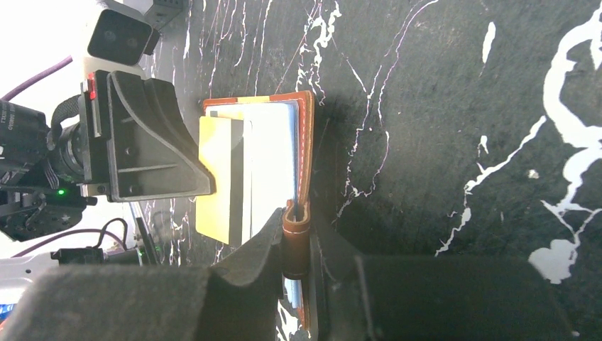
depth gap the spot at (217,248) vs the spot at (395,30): 0.164 meters.
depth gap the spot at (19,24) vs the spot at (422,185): 0.423 meters.
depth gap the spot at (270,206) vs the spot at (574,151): 0.097 meters.
